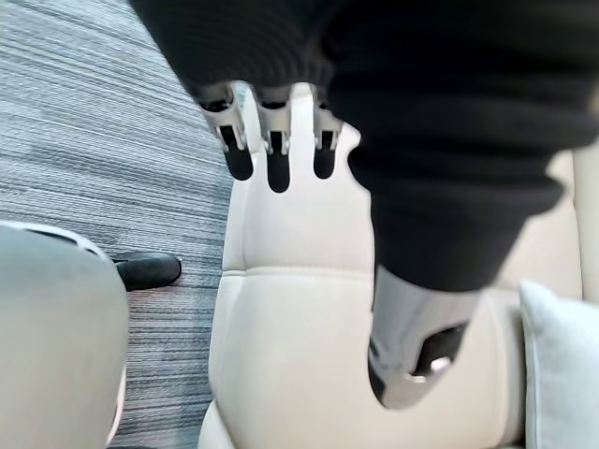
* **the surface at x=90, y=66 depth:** 563 mm
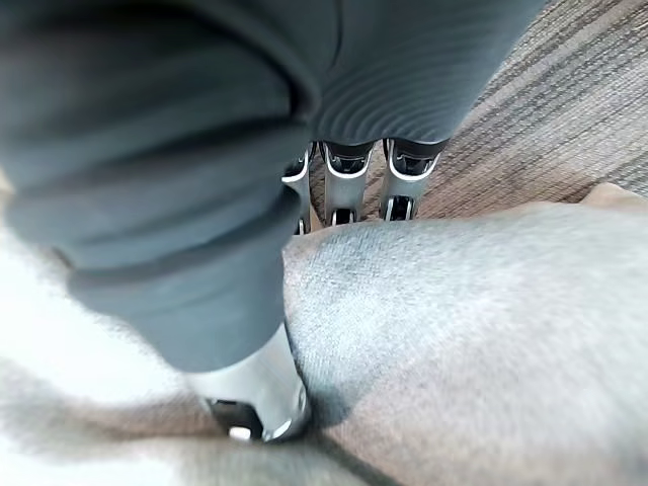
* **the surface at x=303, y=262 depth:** 88 mm
